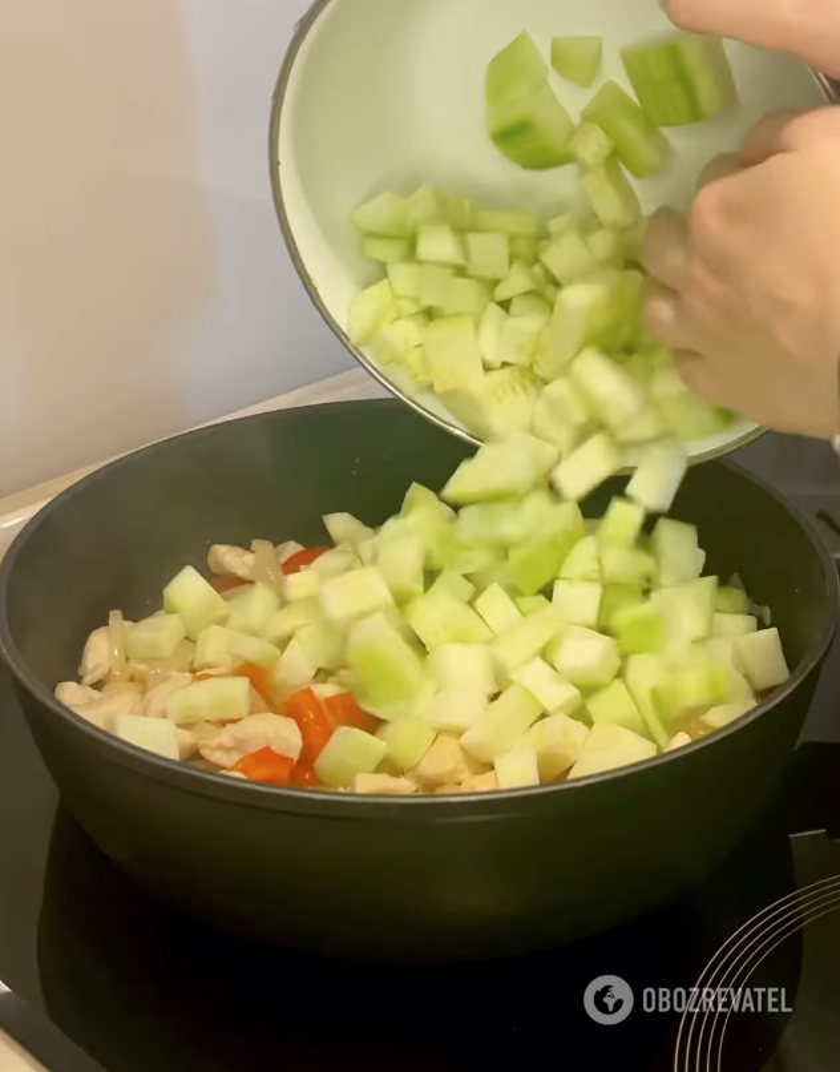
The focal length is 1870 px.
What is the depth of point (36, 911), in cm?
55.1
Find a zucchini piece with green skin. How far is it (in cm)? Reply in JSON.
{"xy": [682, 79], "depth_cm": 57.1}
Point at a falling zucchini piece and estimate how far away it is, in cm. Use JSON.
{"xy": [526, 109], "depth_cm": 59.6}
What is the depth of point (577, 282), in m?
0.607
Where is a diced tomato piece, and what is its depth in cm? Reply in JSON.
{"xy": [310, 724], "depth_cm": 58.8}
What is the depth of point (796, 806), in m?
0.594
